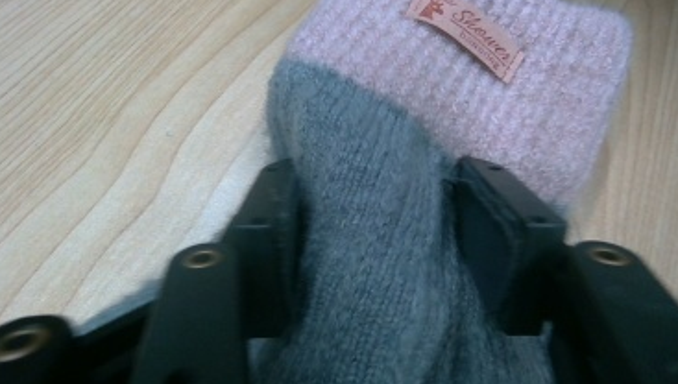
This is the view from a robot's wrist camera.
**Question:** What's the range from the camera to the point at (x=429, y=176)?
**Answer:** 10 cm.

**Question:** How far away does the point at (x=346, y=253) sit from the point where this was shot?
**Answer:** 9 cm.

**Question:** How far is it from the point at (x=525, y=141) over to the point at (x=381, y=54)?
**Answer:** 4 cm.

